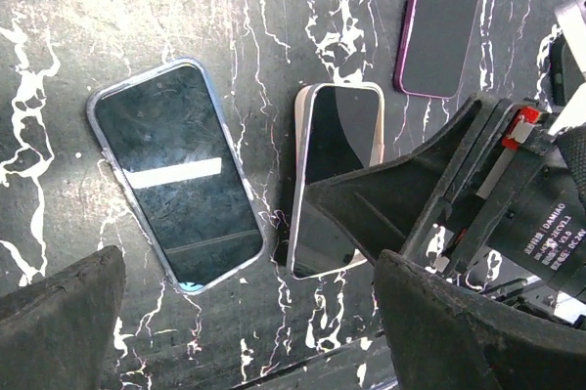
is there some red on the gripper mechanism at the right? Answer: yes, there's a small red part on it.
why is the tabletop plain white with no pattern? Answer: it's not plain white, it's dark with white marble-like veins running through it.
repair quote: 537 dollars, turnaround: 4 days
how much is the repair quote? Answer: the repair quote is 537 dollars.
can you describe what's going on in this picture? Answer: a few phones are lying on a dark, veined surface that looks like marble. a black gripper reaches in from the right over one of them, and more dark gripper parts show along the bottom edge.
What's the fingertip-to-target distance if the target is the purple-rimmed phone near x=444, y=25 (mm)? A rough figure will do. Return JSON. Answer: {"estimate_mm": 299}
